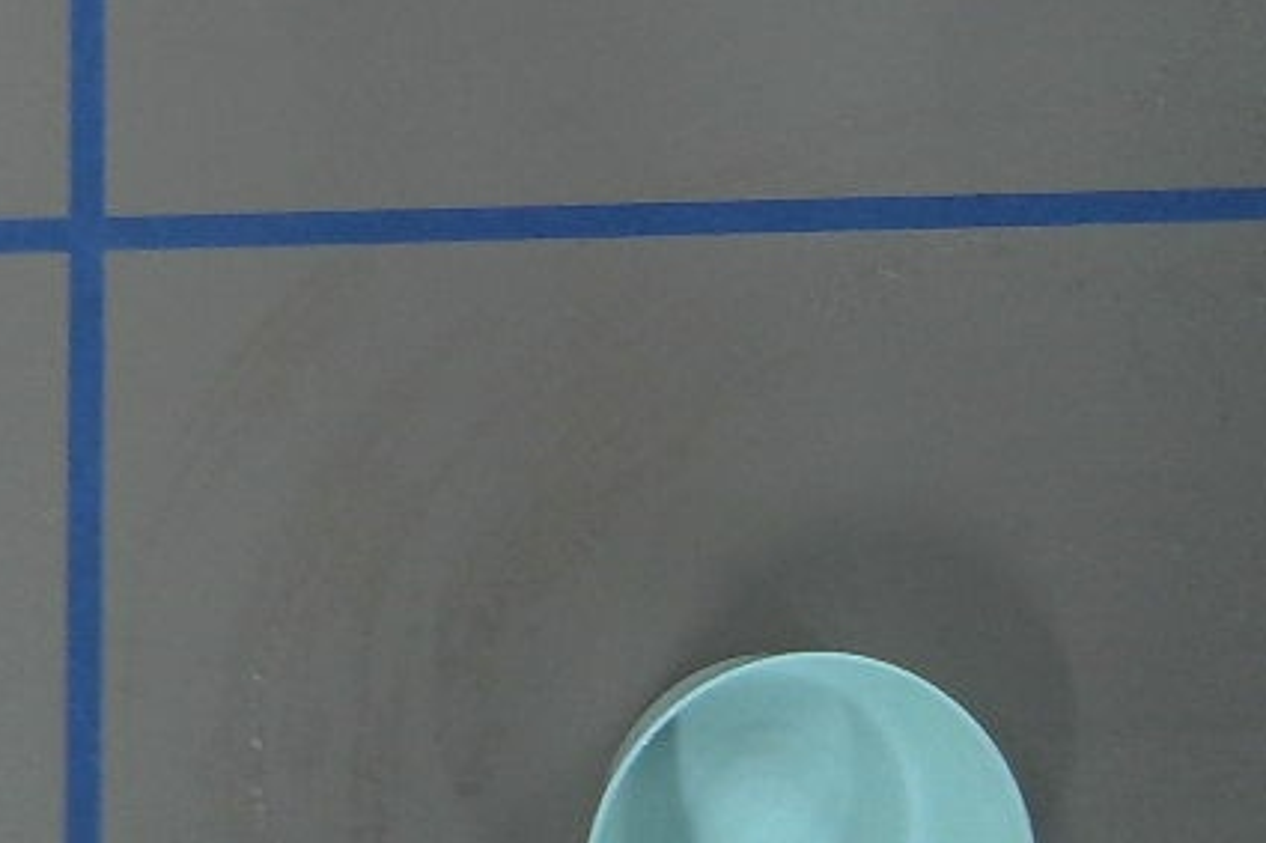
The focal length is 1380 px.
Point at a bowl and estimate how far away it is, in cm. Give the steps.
Position in the image: (811, 808)
Edge pixels: (603, 796), (1023, 796)
Apparent span = 1023 − 603 = 420 px
Physical span ≈ 11.6 cm
Distance from the camera = focal length × physical span ÷ apparent span = 1380 × 11.6 ÷ 420 = 38.1 cm
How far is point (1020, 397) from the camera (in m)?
0.42
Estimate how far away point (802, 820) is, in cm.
40.1
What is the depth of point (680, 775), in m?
0.40
